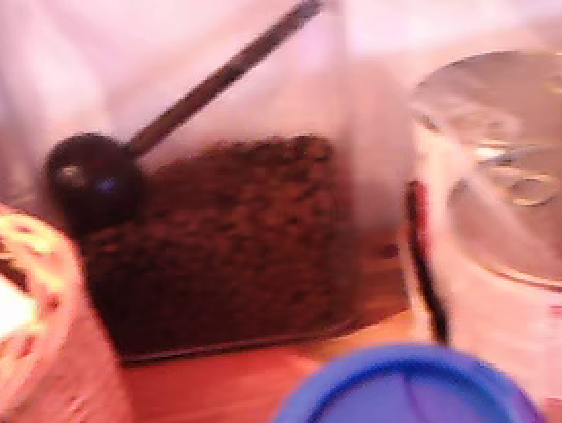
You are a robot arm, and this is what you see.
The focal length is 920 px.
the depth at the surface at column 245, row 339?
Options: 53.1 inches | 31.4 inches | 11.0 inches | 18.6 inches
18.6 inches
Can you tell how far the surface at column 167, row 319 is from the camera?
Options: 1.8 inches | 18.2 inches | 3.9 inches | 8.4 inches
18.2 inches
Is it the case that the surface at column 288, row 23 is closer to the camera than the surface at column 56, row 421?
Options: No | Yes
No
